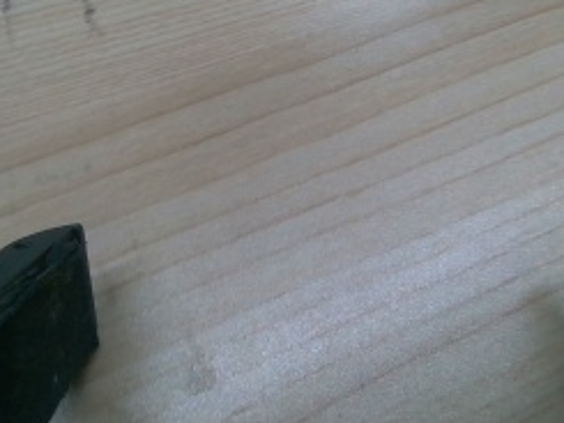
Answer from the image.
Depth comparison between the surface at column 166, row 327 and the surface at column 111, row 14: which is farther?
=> The surface at column 111, row 14.
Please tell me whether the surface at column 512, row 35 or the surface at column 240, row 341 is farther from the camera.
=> The surface at column 512, row 35.
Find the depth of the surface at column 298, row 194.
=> 10.8 centimeters.
